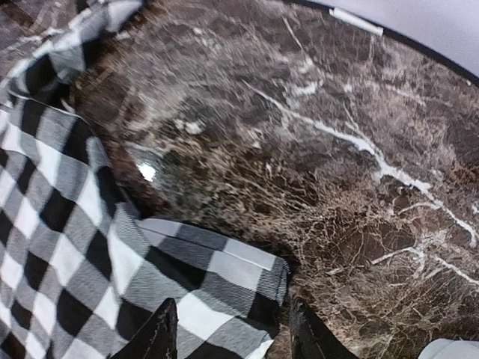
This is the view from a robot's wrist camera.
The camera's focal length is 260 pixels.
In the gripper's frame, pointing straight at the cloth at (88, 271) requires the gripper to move down.
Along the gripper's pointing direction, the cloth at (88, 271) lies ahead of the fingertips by 91 millimeters.
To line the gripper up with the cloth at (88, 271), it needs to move 141 millimeters to the left.
